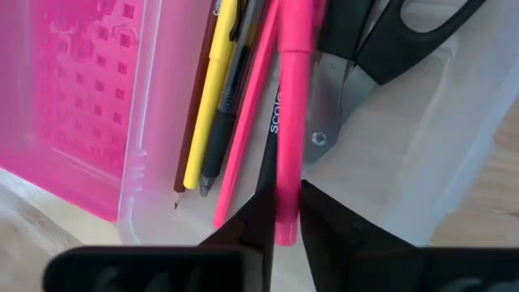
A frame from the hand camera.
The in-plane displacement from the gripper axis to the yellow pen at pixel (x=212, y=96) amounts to 3.4 centimeters left and 3.3 centimeters up.
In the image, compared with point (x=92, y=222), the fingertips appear higher.
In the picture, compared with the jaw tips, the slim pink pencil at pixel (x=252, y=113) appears higher.
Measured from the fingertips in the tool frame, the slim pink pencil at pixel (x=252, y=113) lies 1.5 centimeters left, 2.6 centimeters up and 2.9 centimeters forward.
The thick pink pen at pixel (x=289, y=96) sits 4.0 centimeters from the gripper's fingertips.
